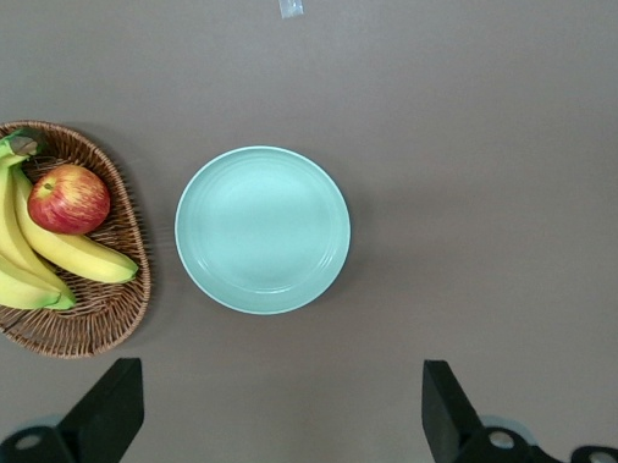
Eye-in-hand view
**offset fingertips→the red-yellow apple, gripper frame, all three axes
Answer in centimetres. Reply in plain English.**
23.7 centimeters to the left, 2.7 centimeters up and 31.6 centimeters forward.

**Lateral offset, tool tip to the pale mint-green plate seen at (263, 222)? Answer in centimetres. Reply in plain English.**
Approximately 5.0 centimeters to the left.

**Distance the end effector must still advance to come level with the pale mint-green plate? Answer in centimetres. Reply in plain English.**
I'd say 39.2 centimeters.

